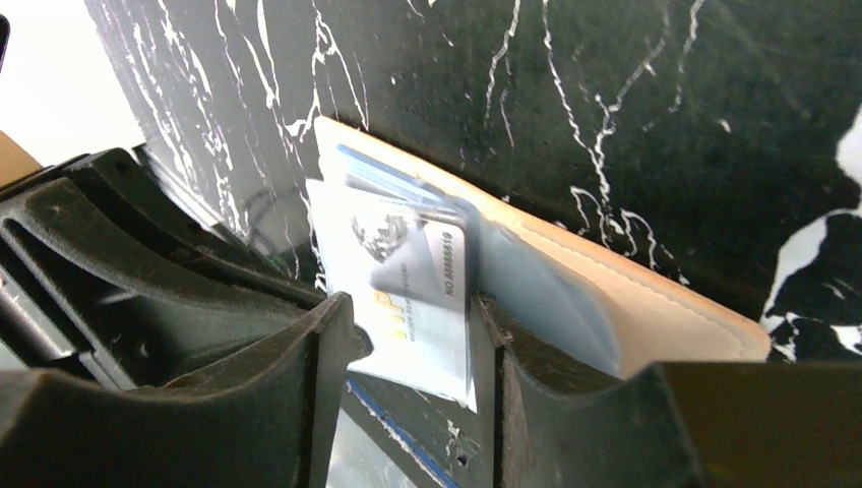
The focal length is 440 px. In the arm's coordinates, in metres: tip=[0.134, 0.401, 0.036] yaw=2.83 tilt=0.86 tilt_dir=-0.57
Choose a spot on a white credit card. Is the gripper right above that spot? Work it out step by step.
White credit card: pixel (407, 295)
Where the gripper would land: (418, 294)
Offset right in the picture: about -0.004 m
Offset up in the picture: about -0.003 m
Picture right, in the arm's axes = (cos(yaw), sin(yaw)) = (cos(2.83), sin(2.83)) = (-0.952, 0.307)
Picture up, in the arm's axes = (-sin(yaw), cos(yaw)) = (-0.307, -0.952)
Move = offset right * picture right + offset up * picture up = -0.004 * (-0.952, 0.307) + (-0.003) * (-0.307, -0.952) = (0.005, 0.002) m
New position = tip + move = (0.134, 0.401) + (0.005, 0.002) = (0.139, 0.403) m
Length of the move = sqrt(0.005^2 + 0.002^2) = 0.005 m
Lined up (within 0.02 m)? 0.005 < 0.02, so yes
